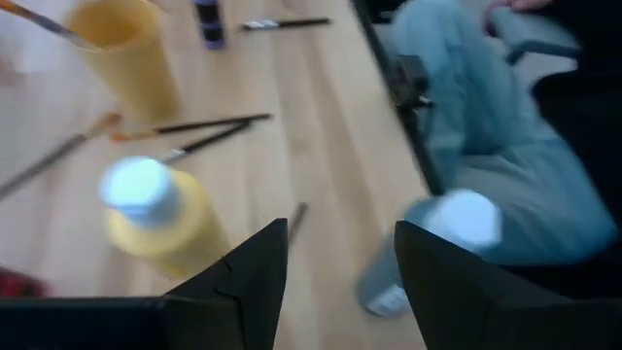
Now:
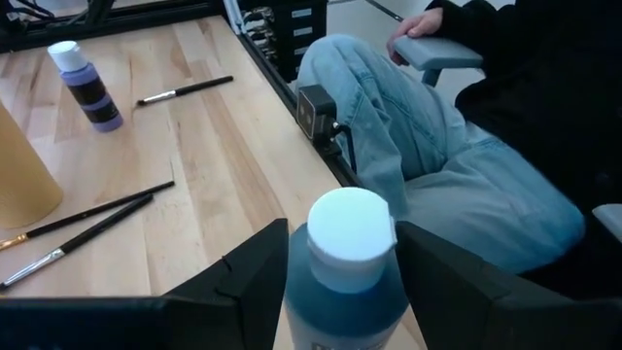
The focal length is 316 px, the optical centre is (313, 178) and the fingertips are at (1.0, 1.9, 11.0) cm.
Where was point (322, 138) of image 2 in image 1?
[405, 107]
